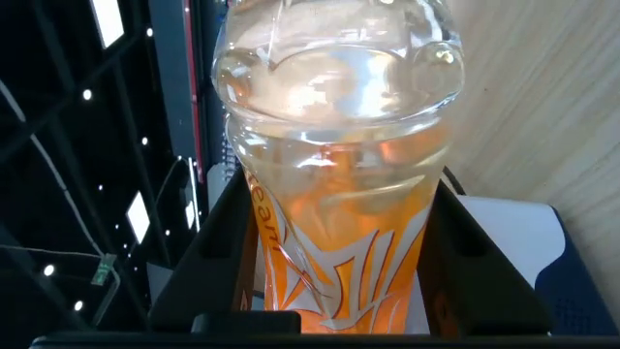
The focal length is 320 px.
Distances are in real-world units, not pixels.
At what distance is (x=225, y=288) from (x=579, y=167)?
0.592 ft

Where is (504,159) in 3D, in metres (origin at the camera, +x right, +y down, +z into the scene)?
(0.134, -0.012, 0.215)

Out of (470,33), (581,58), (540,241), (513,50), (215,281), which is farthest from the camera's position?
(470,33)

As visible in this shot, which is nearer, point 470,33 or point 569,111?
point 569,111

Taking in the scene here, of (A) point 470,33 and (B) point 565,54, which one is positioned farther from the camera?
(A) point 470,33

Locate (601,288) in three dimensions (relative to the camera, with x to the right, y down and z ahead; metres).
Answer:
(0.131, 0.050, 0.142)

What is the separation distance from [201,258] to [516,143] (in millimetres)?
210

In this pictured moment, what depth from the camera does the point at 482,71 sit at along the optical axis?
10.14 inches

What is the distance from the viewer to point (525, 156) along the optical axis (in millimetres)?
196

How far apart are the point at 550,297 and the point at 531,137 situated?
10.7 cm

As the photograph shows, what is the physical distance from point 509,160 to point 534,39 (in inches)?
3.13

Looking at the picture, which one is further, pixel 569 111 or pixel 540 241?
pixel 569 111

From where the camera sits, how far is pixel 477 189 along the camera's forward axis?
0.808 feet

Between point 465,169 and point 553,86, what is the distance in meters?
0.093

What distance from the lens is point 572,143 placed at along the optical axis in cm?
16.6

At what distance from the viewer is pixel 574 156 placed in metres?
0.163

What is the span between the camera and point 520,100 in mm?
209

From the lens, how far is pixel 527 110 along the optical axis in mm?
201

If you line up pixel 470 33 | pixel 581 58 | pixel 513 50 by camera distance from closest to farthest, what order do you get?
pixel 581 58 < pixel 513 50 < pixel 470 33

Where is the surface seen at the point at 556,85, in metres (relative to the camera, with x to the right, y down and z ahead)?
(0.144, -0.052, 0.182)

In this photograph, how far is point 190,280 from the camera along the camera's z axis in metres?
0.074

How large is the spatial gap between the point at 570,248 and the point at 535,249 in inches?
0.66

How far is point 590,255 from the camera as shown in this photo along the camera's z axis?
148 millimetres
